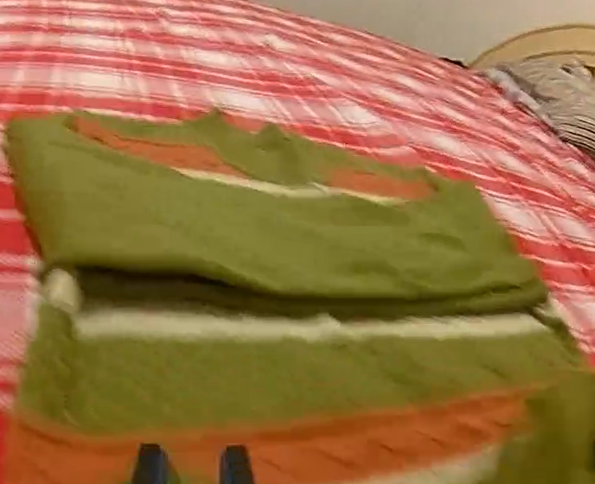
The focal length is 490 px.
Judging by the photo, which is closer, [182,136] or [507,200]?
[182,136]

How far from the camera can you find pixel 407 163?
54.0cm

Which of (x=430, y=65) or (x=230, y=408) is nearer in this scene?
(x=230, y=408)

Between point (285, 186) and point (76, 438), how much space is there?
267 millimetres

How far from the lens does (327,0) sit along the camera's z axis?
2232 mm

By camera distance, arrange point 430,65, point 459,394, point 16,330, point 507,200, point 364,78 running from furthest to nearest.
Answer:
point 430,65, point 364,78, point 507,200, point 459,394, point 16,330

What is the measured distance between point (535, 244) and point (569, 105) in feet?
3.777

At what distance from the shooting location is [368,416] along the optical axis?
225 mm

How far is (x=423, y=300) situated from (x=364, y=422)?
11.0 centimetres

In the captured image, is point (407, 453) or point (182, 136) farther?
point (182, 136)

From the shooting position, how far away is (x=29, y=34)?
1.798ft

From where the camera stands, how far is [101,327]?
20.1 centimetres

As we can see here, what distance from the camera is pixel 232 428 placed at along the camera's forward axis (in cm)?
19.0

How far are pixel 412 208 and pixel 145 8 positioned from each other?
28.73 inches

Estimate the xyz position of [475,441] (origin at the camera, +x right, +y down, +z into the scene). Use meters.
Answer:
(0.103, 0.102, 0.240)

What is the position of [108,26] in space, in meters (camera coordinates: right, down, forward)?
(-0.269, -0.348, 0.670)

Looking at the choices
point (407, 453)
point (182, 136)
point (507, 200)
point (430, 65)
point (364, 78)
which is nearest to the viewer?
point (407, 453)

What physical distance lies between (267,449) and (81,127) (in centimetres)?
26.4

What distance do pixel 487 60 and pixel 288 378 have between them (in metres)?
2.187

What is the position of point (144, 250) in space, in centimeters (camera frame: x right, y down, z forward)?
(-7.0, 0.3, 21.8)

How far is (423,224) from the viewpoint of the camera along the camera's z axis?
1.302ft

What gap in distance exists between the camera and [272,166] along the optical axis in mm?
407

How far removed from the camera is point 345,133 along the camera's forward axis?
55.8 cm
